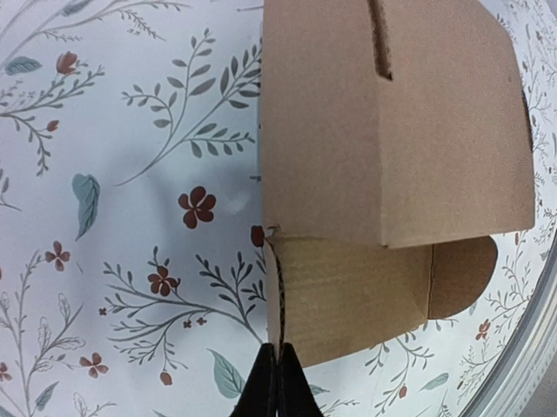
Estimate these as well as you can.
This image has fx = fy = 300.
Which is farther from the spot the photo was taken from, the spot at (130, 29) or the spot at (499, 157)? spot at (130, 29)
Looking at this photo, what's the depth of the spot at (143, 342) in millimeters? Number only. 116
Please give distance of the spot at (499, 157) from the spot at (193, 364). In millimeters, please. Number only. 150
